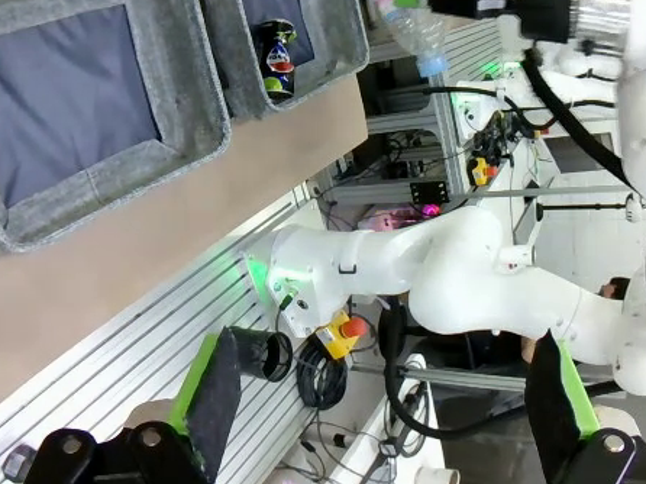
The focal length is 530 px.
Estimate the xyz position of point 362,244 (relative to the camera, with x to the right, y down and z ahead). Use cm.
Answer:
(6.7, 0.4, 88.4)

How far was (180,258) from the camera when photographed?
0.614 m

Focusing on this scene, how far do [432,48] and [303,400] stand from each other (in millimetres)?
781

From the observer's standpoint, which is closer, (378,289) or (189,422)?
(189,422)

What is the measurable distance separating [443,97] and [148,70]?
1.373m

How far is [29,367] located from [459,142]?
5.347ft

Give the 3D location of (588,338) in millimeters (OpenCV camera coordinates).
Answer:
(365, 137, 656)

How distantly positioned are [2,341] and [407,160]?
2170mm

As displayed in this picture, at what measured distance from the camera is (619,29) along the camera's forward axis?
0.384m

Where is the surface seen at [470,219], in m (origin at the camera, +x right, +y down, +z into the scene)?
(0.231, -0.034, 0.804)

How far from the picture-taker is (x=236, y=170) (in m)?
0.691

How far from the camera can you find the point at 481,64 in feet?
6.943

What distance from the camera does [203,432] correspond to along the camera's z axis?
111 mm

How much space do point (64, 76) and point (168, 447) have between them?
48.1cm

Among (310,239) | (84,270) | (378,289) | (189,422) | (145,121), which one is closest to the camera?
(189,422)

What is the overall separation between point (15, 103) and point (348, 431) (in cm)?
90.3

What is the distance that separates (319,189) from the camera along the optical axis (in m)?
2.290

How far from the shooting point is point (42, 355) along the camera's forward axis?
463 mm

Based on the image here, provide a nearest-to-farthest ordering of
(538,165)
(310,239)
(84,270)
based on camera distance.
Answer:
(84,270) < (310,239) < (538,165)

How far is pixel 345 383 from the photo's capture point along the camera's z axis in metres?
1.153

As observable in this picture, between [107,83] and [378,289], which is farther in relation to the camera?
[378,289]

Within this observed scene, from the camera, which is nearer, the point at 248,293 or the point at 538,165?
the point at 248,293

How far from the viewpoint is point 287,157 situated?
0.783 metres
